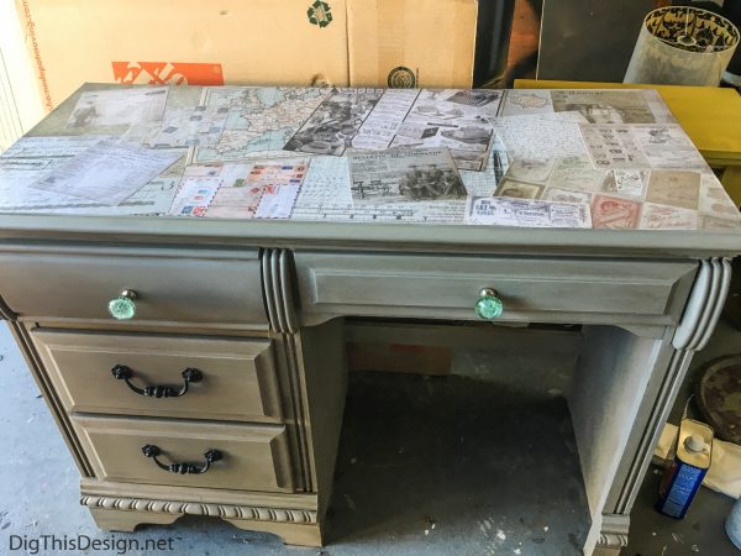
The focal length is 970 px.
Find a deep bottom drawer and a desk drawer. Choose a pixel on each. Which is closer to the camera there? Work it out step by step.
Deep bottom drawer: pixel (188, 445), depth ≈ 156.6 cm
Desk drawer: pixel (499, 274), depth ≈ 132.6 cm
Compare the depths: 132.6 < 156.6
Closer: desk drawer
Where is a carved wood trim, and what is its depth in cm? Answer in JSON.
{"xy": [201, 508], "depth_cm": 164.7}
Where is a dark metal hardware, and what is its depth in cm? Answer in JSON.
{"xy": [157, 389], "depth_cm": 146.7}
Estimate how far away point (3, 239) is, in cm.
134.5
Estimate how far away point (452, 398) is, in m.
1.977
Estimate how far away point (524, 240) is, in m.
1.277
